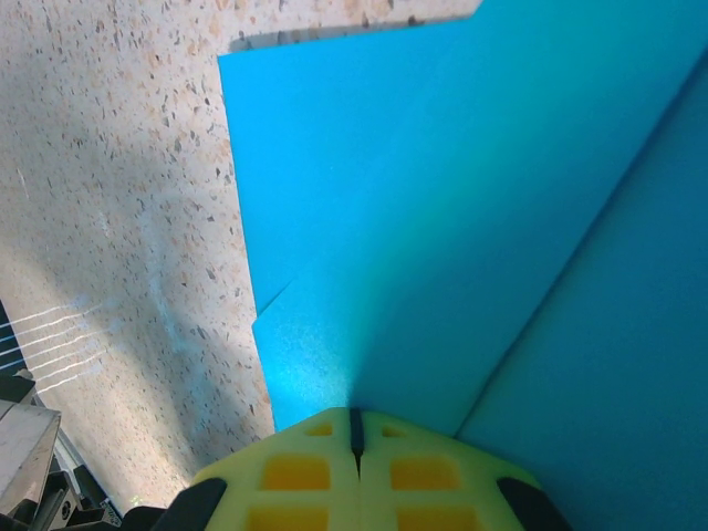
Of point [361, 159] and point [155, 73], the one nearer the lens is point [361, 159].
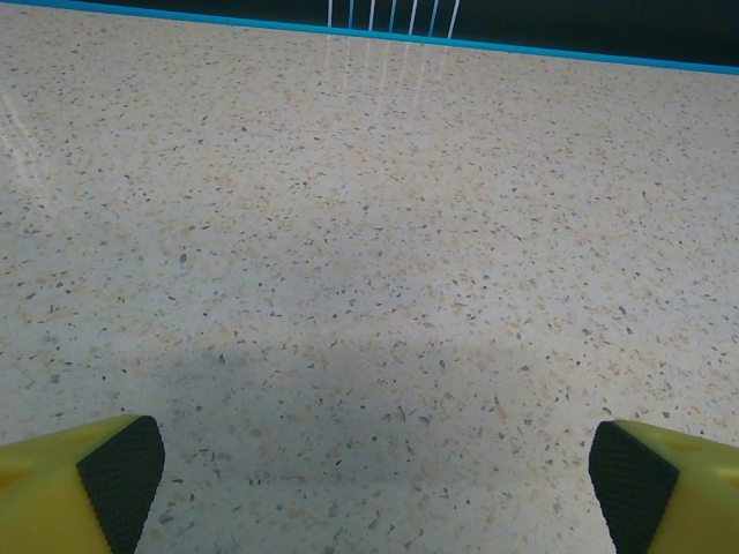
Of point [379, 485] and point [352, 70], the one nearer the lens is point [379, 485].
